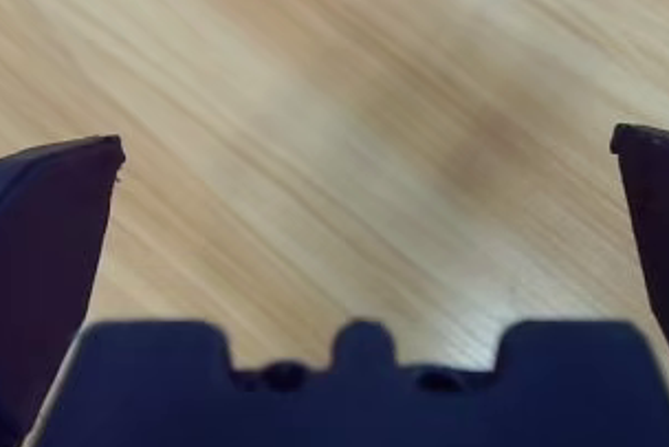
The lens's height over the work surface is 12.3 inches.
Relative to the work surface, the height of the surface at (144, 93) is 0.0 inches.
